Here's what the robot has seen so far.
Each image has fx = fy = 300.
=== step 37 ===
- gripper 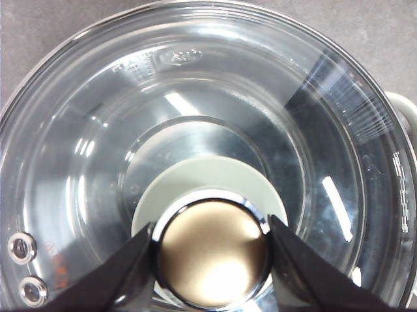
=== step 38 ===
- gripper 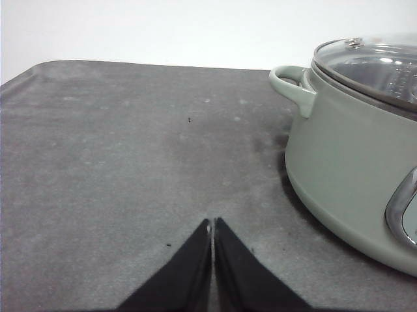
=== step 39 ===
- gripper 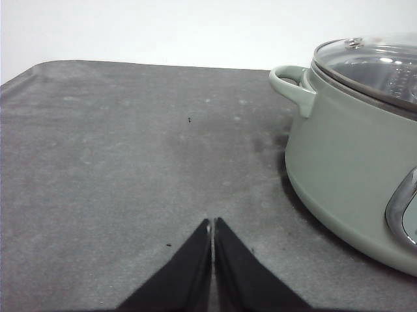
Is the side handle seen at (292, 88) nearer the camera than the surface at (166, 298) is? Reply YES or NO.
NO

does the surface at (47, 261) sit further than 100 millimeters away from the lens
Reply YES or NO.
YES

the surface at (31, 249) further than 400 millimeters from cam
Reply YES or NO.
NO

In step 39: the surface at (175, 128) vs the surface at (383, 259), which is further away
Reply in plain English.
My answer is the surface at (175, 128).

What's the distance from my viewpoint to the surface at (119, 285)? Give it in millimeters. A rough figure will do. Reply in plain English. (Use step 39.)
227 millimeters or so.

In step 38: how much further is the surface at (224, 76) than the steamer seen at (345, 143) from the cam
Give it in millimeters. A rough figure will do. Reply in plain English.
Roughly 451 millimeters farther from the camera.

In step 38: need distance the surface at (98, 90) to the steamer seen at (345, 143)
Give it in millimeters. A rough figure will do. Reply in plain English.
It's about 477 millimeters.

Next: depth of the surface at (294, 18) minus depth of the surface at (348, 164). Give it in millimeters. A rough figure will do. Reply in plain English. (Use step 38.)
Roughly 447 millimeters.

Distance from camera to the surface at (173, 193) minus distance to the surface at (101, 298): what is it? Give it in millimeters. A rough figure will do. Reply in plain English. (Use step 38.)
I'd say 102 millimeters.

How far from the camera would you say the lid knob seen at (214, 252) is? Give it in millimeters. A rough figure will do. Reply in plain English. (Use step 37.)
It's about 109 millimeters away.

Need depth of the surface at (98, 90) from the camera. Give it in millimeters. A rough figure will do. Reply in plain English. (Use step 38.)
Looks like 558 millimeters.

